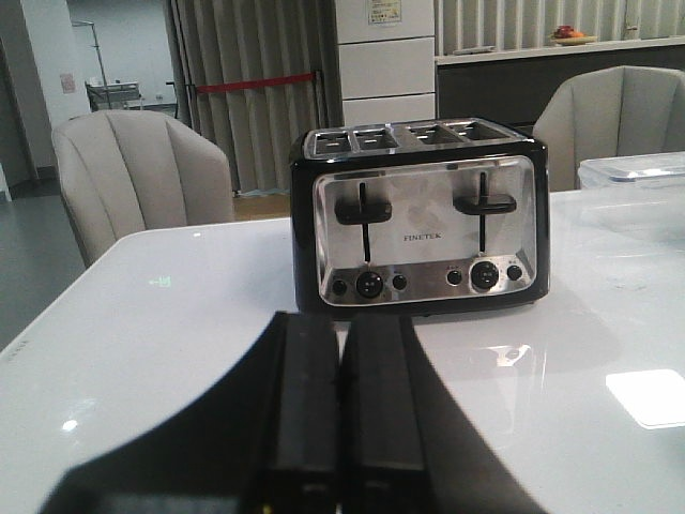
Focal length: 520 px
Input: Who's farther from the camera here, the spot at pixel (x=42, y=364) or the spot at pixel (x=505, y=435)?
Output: Between the spot at pixel (x=42, y=364) and the spot at pixel (x=505, y=435), the greater distance from the camera belongs to the spot at pixel (x=42, y=364).
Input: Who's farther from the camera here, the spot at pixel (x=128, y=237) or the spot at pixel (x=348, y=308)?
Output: Between the spot at pixel (x=128, y=237) and the spot at pixel (x=348, y=308), the greater distance from the camera belongs to the spot at pixel (x=128, y=237).
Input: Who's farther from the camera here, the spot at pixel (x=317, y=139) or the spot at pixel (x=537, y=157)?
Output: Between the spot at pixel (x=317, y=139) and the spot at pixel (x=537, y=157), the greater distance from the camera belongs to the spot at pixel (x=317, y=139).
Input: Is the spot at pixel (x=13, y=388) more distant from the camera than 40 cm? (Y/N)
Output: Y
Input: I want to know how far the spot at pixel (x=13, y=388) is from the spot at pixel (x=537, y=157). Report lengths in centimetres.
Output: As the crow flies, the spot at pixel (x=13, y=388) to the spot at pixel (x=537, y=157) is 52.5 cm.
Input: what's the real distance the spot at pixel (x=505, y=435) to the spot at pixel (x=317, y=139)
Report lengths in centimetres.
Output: distance from the spot at pixel (x=505, y=435) to the spot at pixel (x=317, y=139) is roughly 39.8 cm
